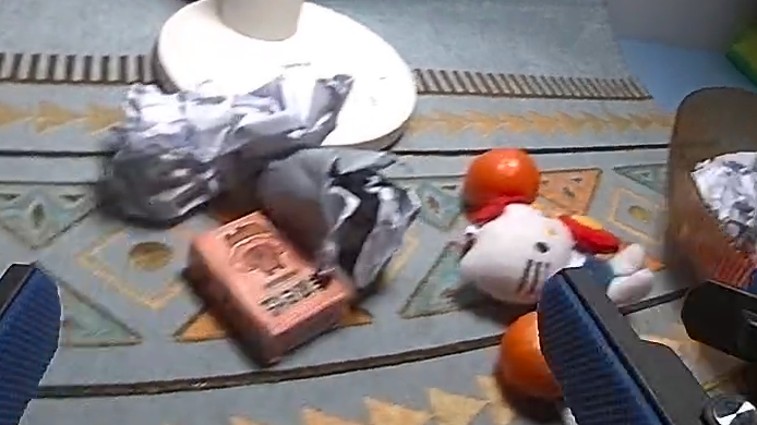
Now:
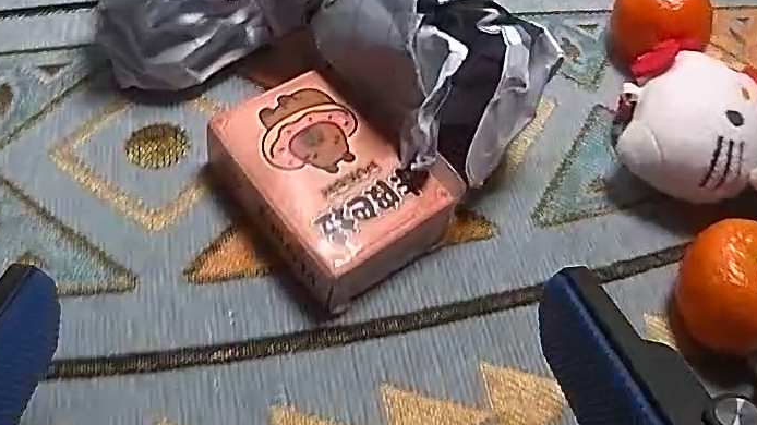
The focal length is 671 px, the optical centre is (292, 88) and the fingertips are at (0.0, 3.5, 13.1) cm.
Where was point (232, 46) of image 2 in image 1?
[202, 192]
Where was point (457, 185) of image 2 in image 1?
[349, 286]
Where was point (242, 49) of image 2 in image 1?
[207, 195]
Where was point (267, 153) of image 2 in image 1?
[229, 261]
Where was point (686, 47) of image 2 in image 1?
[515, 201]
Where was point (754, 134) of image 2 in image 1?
[558, 258]
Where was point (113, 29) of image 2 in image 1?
[125, 176]
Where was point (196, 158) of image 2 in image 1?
[178, 264]
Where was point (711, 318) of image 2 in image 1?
[528, 376]
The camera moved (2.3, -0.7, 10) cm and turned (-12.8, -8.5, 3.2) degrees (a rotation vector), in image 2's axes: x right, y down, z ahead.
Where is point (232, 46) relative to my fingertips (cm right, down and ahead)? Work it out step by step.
Same point in image 1: (202, 192)
Lens distortion: small
Corrected for the turn = (202, 192) rotated by (12.8, 8.5, -3.2) degrees = (304, 43)
Disparity in x = 304 - 232 = 72 px
Pixels from centre = 304 - 292 = 12 px
Depth = (focal length * move right - pixels from centre * move ahead) / disparity = (671 * 2.3 - 12 * 10) / 72 = (1543.3 - 120) / 72 = 1423.3 / 72 = 19.8 cm
Right of the camera = (x - centre x) * depth / focal length = (232 - 292) * 19.8 / 671 = -1.8 cm
Down from the camera = (y - centre y) * depth / focal length = (46 - 88) * 19.8 / 671 = -1.2 cm
Offset = (right, down, depth) - fingertips = (-1.8, -1.2, 19.8) - (0.0, 3.5, 13.1) = (-1.8, -4.7, 6.7) cm
Would closing now pinch that exact spot? no
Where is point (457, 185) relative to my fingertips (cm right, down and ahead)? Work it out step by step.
Same point in image 1: (349, 286)
Lens distortion: too large to triangulate
Depth: about 16.4 cm
Right of the camera = (x - centre x) * depth / focal length = (457 - 292) * 16.4 / 671 = 4.0 cm
Down from the camera = (y - centre y) * depth / focal length = (185 - 88) * 16.4 / 671 = 2.4 cm
Offset = (right, down, depth) - fingertips = (4.0, 2.4, 16.4) - (0.0, 3.5, 13.1) = (4.0, -1.1, 3.3) cm
Would closing now pinch that exact spot? no
